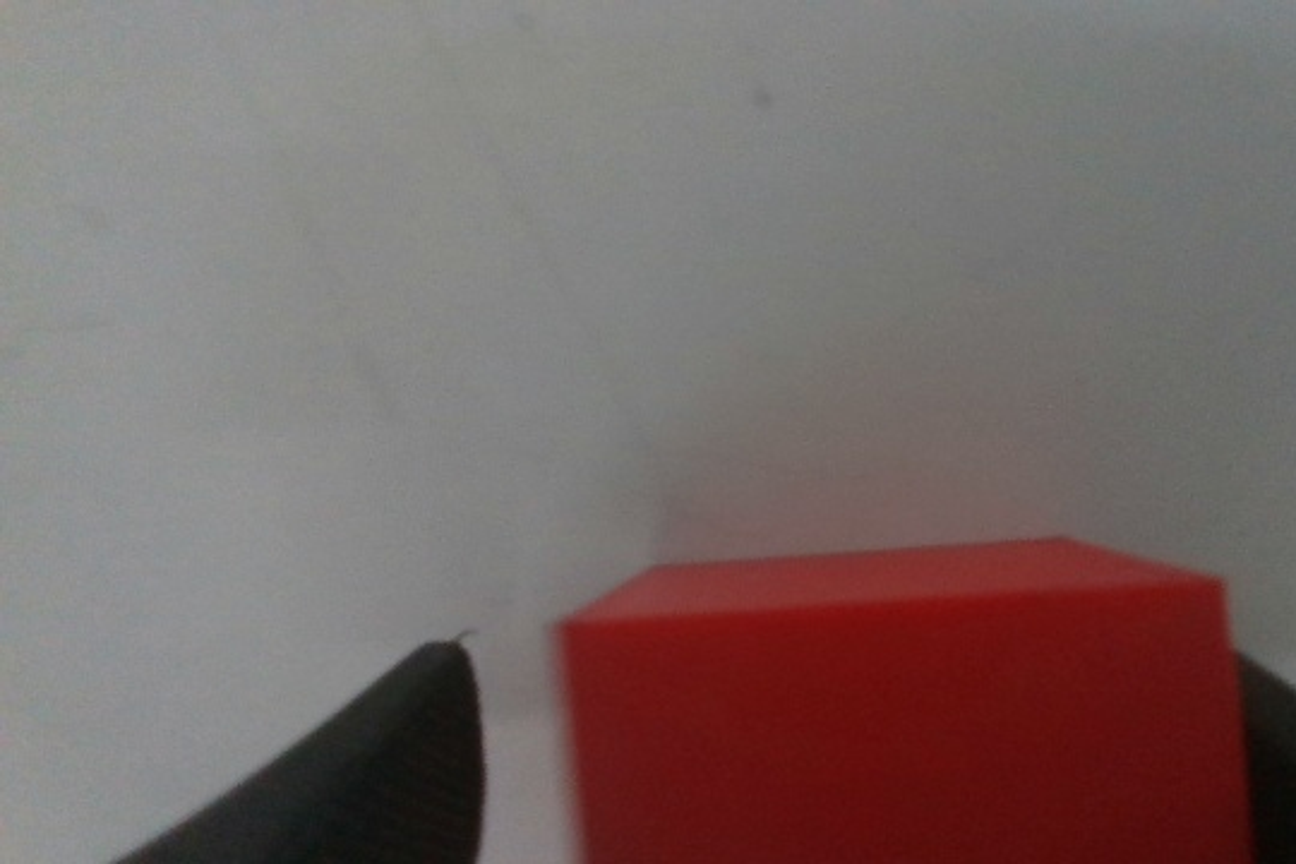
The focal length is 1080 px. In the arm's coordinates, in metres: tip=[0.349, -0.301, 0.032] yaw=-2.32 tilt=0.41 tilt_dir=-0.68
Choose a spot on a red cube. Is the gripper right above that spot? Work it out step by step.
Red cube: at (956, 704)
Where the gripper would land: (814, 698)
Gap right in the image ≈ 0.012 m
Gap up in the image ≈ 0.005 m
Image right, in the arm's axes = (cos(yaw), sin(yaw)) = (cos(-2.32), sin(-2.32)) = (-0.681, -0.732)
Image up, in the arm's axes = (-sin(yaw), cos(yaw)) = (0.732, -0.681)
Move = gap right × image right + gap up × image up = 0.012 × (-0.681, -0.732) + 0.005 × (0.732, -0.681) = (-0.005, -0.012) m
Target = tip + move = (0.349, -0.301) + (-0.005, -0.012) = (0.344, -0.313) m
Length of the move = √((-0.005)² + (-0.012)²) = 0.013 m
Lined up (within 0.02 m)? 0.013 < 0.02, so yes
